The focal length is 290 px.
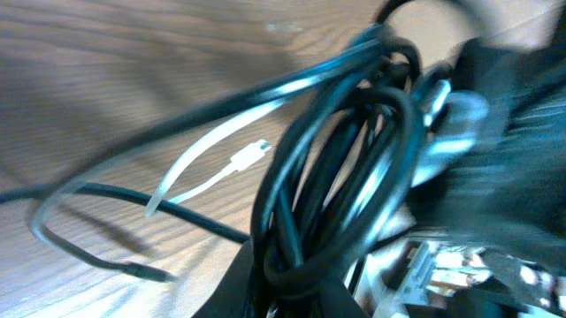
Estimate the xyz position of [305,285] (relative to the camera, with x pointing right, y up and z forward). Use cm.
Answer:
(0.5, -3.1, 7.1)

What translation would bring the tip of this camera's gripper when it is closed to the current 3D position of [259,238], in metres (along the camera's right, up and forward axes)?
(-0.006, 0.011, -0.013)

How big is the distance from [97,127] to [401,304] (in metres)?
0.431

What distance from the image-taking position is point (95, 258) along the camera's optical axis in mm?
208

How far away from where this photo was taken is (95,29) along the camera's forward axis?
0.815 feet

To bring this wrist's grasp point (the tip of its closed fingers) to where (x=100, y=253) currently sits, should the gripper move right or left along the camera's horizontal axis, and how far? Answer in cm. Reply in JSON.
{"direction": "left", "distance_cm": 13.6}

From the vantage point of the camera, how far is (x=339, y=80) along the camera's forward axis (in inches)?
3.64

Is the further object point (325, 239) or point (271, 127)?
point (271, 127)

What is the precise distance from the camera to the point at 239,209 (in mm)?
303

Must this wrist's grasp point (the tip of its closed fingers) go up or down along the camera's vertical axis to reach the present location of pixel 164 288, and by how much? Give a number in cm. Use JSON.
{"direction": "down", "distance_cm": 7.3}

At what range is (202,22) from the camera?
33.2cm

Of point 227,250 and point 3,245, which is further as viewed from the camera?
point 227,250

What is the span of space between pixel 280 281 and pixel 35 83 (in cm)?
24.4

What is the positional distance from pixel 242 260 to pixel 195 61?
0.929 ft

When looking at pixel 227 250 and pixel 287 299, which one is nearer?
pixel 287 299

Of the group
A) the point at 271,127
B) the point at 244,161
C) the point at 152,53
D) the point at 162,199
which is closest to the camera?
the point at 162,199

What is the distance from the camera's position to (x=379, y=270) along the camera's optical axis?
1.460ft

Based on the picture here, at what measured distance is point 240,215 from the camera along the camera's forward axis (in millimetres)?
302

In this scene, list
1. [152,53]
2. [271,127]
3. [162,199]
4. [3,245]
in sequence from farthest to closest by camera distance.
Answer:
[271,127] → [152,53] → [162,199] → [3,245]

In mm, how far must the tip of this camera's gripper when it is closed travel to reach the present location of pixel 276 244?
16

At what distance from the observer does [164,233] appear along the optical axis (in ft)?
0.805

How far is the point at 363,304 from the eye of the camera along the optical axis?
40.0 centimetres

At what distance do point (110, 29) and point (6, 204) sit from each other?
0.166 metres

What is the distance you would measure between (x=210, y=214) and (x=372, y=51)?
228mm

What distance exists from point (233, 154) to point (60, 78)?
163 mm

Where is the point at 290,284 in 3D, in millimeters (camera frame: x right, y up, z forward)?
(1, -32, 72)

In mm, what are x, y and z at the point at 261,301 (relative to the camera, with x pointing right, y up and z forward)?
(-6, -38, 76)
